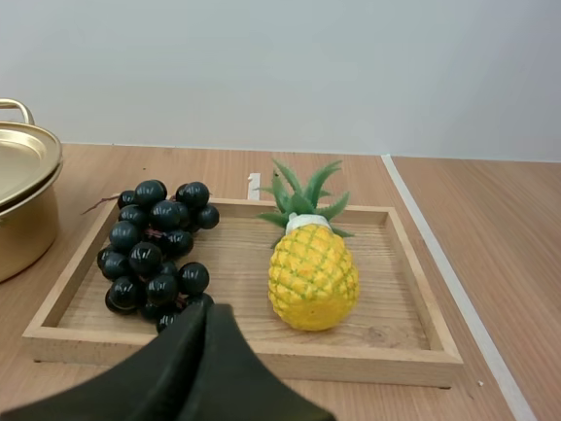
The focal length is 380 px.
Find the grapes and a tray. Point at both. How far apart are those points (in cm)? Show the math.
Grapes: at (157, 248), depth ≈ 24.5 cm
Tray: at (240, 272), depth ≈ 29.7 cm
Offset across the image ≈ 5.7 cm
Depth offset = 29.7 - 24.5 = 5.2 cm
Straight-line distance = √(offset across the image² + depth offset²) = √(5.7² + 5.2²) = 7.7 cm
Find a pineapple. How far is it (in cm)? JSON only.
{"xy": [313, 277], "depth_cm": 22.0}
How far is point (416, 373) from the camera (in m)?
0.224
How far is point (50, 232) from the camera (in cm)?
31.5
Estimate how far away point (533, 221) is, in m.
0.371
